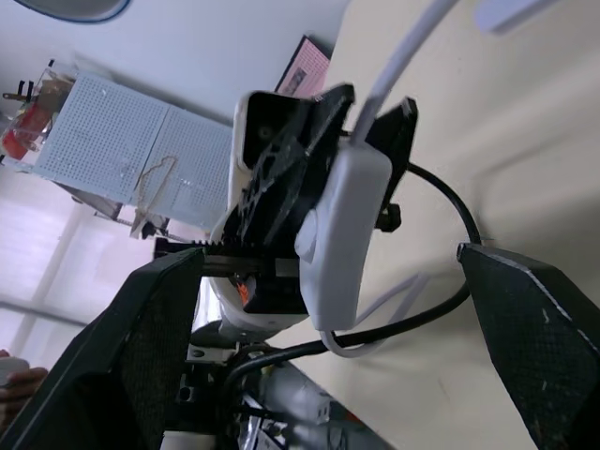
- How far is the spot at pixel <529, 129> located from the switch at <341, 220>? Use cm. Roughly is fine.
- about 17 centimeters
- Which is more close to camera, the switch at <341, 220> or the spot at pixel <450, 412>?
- the switch at <341, 220>
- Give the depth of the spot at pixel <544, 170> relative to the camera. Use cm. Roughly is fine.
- about 19 centimeters
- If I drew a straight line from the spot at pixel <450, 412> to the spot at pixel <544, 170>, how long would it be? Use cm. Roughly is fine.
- about 13 centimeters
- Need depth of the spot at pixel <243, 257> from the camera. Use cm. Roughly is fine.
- about 14 centimeters
